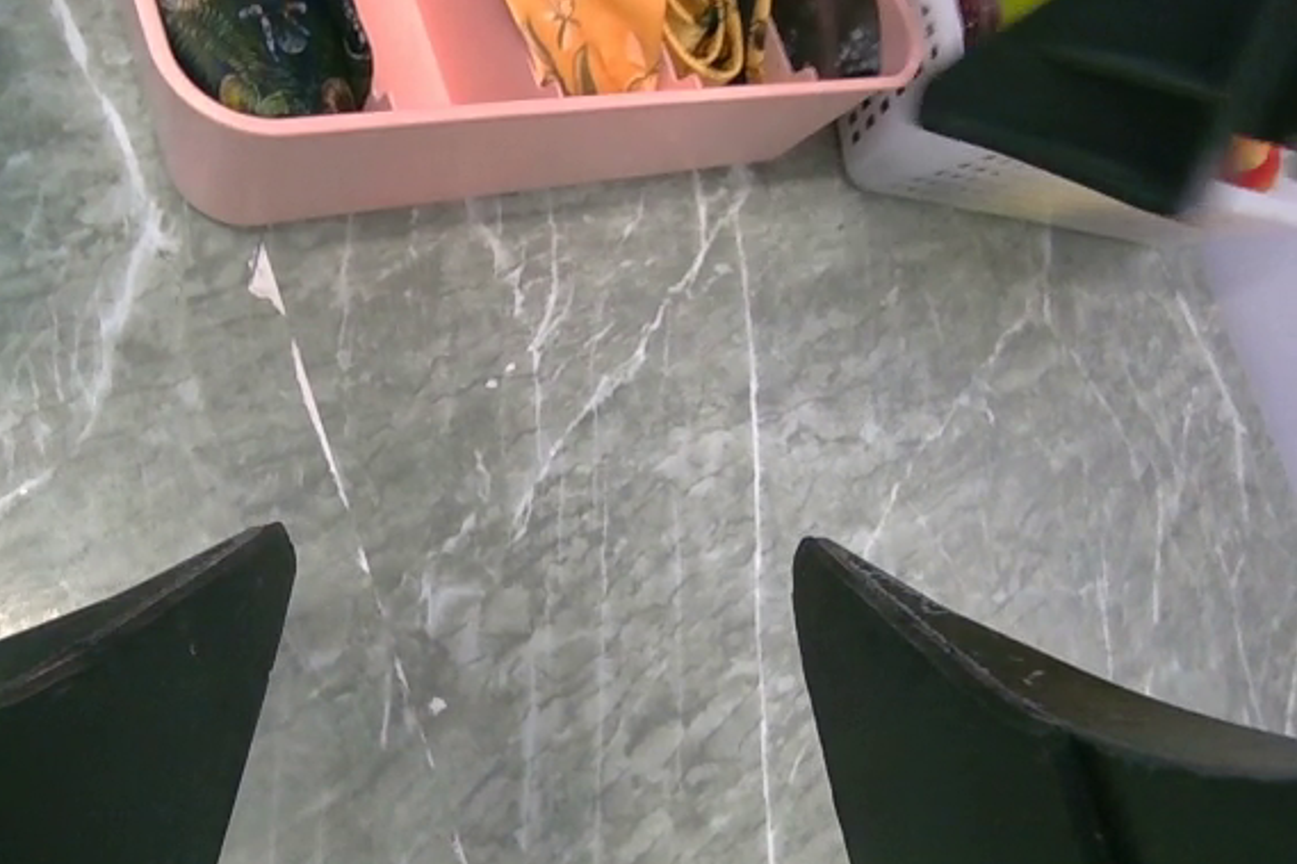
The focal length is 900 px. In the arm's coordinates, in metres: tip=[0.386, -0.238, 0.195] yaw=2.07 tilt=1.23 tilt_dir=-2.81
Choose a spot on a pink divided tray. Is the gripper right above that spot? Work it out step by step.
Pink divided tray: pixel (463, 124)
Spot straight below the gripper: (326, 641)
Offset right in the image ≈ 0.010 m
Offset up in the image ≈ 0.153 m
Image right, in the arm's axes = (cos(yaw), sin(yaw)) = (cos(2.07), sin(2.07)) = (-0.479, 0.878)
Image up, in the arm's axes = (-sin(yaw), cos(yaw)) = (-0.878, -0.479)
Move = offset right × image right + offset up × image up = 0.010 × (-0.479, 0.878) + 0.153 × (-0.878, -0.479) = (-0.139, -0.065) m
New position = tip + move = (0.386, -0.238) + (-0.139, -0.065) = (0.247, -0.303) m
Distance to move = √((-0.139)² + (-0.065)²) = 0.153 m
Lined up (within 0.02 m)? 0.153 ≥ 0.02, so no
